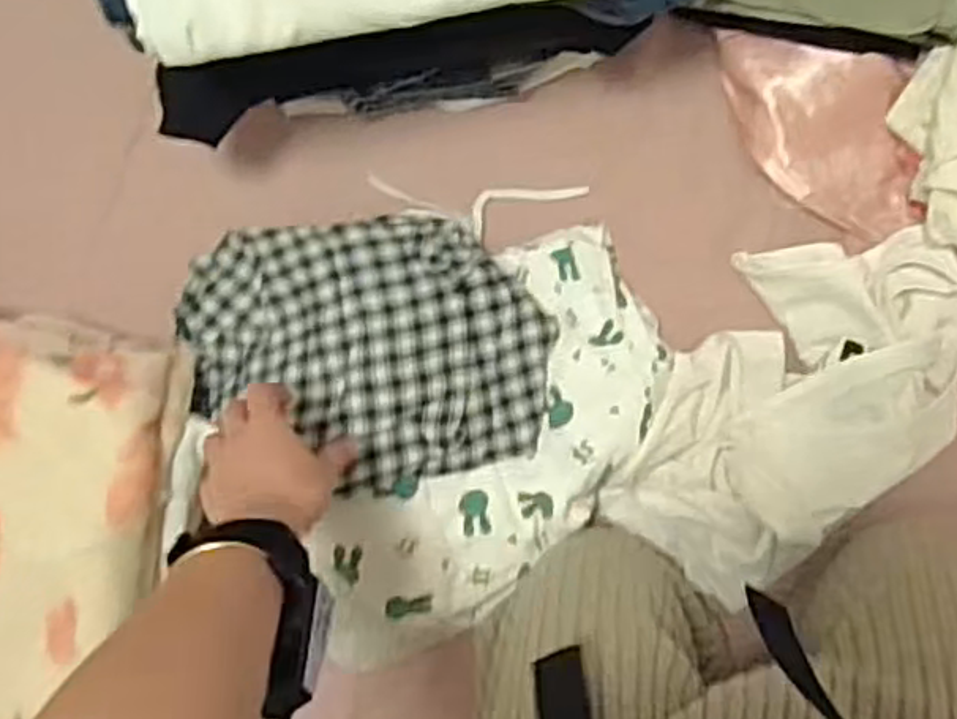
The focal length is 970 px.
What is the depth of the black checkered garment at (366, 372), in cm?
72.7
